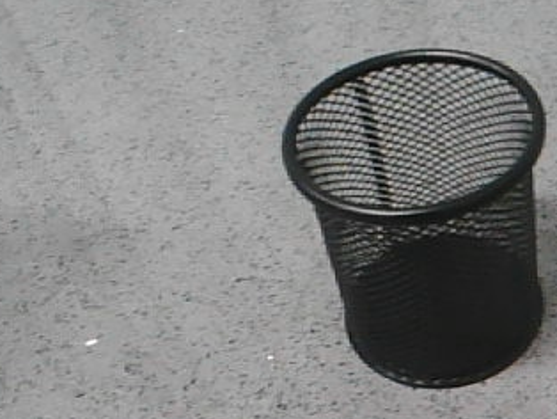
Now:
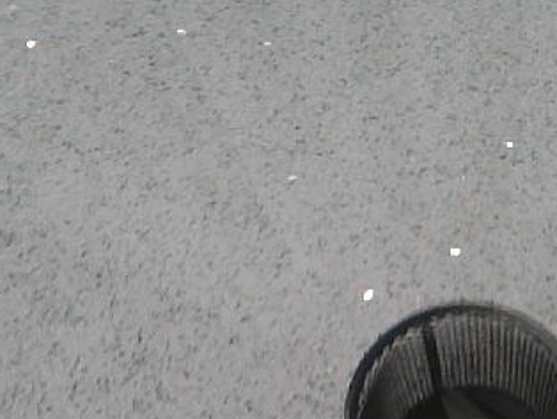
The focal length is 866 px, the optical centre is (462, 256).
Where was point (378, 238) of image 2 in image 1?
hidden
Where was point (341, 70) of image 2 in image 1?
[255, 38]
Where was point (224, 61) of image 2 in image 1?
[139, 50]
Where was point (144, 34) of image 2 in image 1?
[58, 45]
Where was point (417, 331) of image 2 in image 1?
[351, 87]
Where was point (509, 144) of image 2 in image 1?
hidden
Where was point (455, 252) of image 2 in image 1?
hidden
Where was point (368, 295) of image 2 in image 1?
hidden
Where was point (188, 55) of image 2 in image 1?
[103, 52]
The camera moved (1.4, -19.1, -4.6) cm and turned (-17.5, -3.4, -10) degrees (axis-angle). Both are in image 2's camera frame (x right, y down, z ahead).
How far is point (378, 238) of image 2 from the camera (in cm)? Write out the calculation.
Match in image 1: hidden, so can't triangulate
Estimated depth ~ 45.9 cm
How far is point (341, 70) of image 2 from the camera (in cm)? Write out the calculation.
Match in image 1: (255, 38)
Lens distortion: small
Corrected for the turn = (255, 38) rotated by (17.5, 3.4, 10) degrees = (354, -306)
Disparity in y = -306 - 70 = -376 px
Pixels from centre = -306 - 256 = -562 px
Depth = (focal length * move down - pixels from centre * move ahead) / disparity = (866 * (-19.1) - (-562) * (-4.6)) / (-376) = (-16540.6 - 2585.2) / (-376) = -19125.8 / (-376) = 50.9 cm
